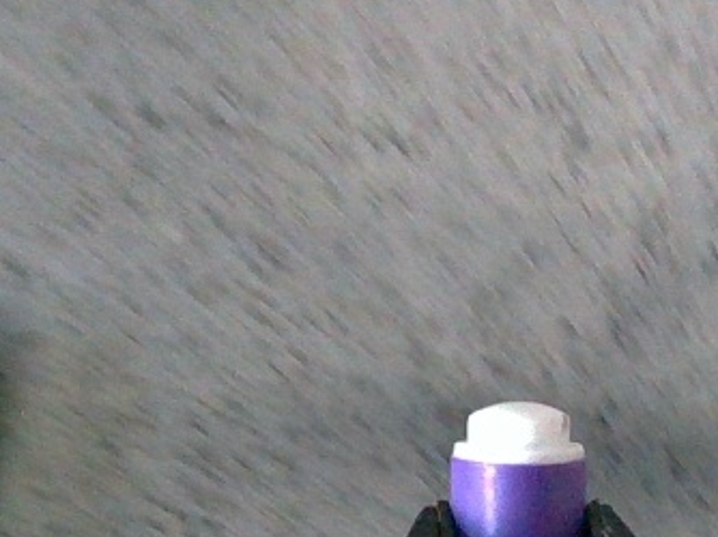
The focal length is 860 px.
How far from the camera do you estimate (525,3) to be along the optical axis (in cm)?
15.1

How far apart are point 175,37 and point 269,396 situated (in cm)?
6.8

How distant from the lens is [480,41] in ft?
0.49

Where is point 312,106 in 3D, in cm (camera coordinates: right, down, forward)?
(-0.8, -2.7, 15.2)

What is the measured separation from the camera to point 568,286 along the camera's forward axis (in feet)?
0.44

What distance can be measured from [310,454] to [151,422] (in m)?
0.03

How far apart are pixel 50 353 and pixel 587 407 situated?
0.09 meters

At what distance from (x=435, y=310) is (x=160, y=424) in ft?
0.16

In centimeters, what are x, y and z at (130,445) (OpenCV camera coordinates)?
(-3.7, 2.9, 14.0)

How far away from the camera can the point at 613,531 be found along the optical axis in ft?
0.28

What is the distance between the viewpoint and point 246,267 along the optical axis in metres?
0.14

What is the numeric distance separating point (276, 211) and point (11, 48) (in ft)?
0.20

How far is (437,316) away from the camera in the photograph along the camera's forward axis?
0.14 meters

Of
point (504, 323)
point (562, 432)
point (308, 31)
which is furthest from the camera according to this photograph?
point (308, 31)

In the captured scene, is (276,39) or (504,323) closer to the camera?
(504,323)

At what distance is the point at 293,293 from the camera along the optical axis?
5.62 inches

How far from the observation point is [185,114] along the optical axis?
156mm

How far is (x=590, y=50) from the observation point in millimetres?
146

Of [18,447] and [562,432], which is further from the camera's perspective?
[18,447]

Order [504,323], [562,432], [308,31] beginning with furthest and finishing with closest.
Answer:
[308,31], [504,323], [562,432]

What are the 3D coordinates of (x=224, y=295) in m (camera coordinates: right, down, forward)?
(-0.022, 0.005, 0.145)

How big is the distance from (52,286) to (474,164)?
2.92 inches
